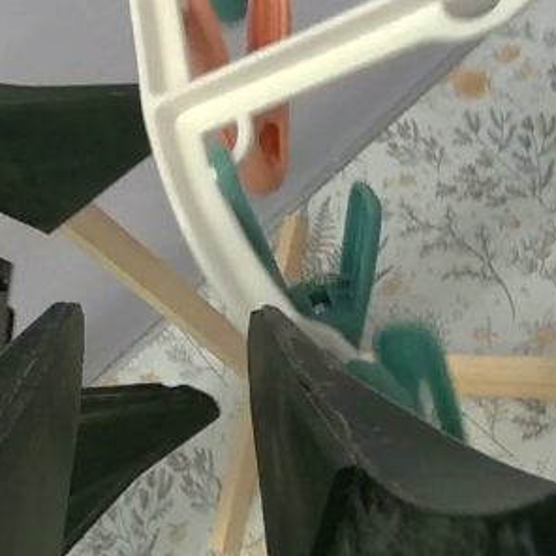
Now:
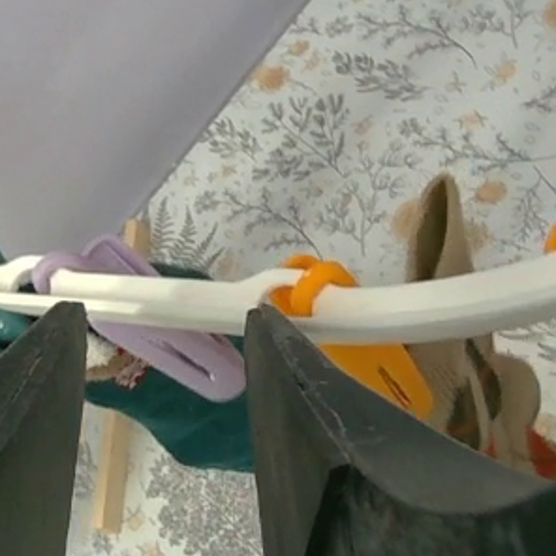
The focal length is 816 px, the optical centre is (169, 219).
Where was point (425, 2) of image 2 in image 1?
out of view
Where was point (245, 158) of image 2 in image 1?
[428, 169]
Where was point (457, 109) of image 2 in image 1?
out of view
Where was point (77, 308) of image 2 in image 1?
on the gripper
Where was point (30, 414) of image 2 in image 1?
on the gripper
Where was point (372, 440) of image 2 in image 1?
on the gripper
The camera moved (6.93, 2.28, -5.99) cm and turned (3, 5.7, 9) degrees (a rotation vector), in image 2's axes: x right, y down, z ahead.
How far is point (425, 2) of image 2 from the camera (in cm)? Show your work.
Match in image 1: out of view, so can't triangulate
Depth ≈ 70.1 cm
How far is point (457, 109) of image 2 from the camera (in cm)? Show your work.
Match in image 1: out of view, so can't triangulate
Depth ≈ 63.1 cm
